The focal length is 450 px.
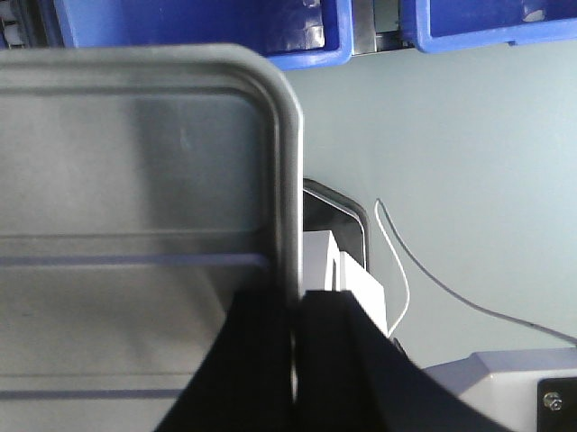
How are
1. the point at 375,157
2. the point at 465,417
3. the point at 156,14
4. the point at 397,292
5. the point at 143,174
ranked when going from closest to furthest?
the point at 465,417 → the point at 143,174 → the point at 156,14 → the point at 375,157 → the point at 397,292

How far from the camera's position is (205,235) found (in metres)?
0.110

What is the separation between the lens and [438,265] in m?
1.097

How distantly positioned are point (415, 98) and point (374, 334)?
3.037ft

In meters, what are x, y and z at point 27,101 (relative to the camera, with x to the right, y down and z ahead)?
(-0.066, -0.025, 0.113)

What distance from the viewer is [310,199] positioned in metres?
1.140

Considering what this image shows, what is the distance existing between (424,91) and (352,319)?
91.7 centimetres

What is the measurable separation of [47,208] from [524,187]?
102.3cm

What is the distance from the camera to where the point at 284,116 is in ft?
0.359

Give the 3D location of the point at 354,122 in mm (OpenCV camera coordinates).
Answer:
(150, -181, 1024)

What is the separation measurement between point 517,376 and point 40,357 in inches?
12.54

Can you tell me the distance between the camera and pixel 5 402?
0.137 metres

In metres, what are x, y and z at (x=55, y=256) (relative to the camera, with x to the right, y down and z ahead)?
(-0.061, 0.014, 0.117)

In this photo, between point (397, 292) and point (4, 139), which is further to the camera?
point (397, 292)

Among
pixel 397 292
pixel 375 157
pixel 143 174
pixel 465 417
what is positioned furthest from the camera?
pixel 397 292

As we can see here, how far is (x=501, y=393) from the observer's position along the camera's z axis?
32.6cm

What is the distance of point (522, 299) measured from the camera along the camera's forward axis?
3.583 ft

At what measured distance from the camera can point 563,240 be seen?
3.405 ft

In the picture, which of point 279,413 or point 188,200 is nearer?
point 279,413

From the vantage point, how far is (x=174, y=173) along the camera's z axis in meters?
0.106

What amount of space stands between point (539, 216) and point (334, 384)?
1.067 m

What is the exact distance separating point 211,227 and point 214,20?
70.1cm

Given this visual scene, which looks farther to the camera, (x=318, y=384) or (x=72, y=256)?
(x=72, y=256)
